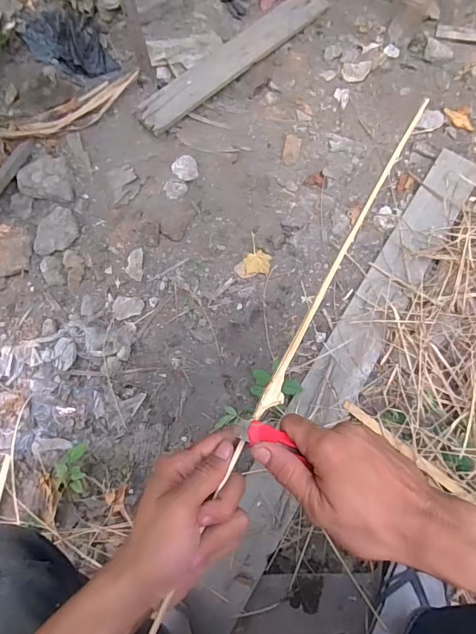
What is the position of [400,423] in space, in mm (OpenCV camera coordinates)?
(309, 204, 759)

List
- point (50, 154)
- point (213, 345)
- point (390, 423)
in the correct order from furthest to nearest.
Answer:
1. point (50, 154)
2. point (213, 345)
3. point (390, 423)

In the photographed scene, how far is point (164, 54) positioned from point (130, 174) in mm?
304

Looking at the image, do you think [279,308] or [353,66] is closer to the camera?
[279,308]

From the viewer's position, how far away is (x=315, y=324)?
34.02 inches

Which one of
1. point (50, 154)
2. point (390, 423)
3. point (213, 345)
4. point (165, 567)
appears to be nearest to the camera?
point (165, 567)

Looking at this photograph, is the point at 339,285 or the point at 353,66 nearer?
the point at 339,285

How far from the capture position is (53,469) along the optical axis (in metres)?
0.759

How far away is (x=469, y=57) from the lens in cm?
105.4

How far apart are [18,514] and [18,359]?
321 millimetres

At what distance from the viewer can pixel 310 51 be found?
1061 millimetres

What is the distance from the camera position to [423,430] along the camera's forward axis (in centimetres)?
75.7

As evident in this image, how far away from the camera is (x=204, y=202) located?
0.975 meters

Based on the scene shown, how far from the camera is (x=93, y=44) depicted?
105.8 cm

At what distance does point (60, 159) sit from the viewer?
0.974 metres

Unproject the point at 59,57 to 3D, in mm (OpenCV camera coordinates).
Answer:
(-448, -651, 1038)

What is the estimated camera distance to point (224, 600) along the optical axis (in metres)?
0.647

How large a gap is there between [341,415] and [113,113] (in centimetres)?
90.7

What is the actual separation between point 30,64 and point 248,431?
115.0 centimetres

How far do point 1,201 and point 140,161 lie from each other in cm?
33.7

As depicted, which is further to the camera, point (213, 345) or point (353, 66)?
point (353, 66)

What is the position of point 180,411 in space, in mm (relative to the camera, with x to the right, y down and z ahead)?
(-120, 198, 818)

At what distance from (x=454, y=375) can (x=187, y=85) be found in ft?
2.953
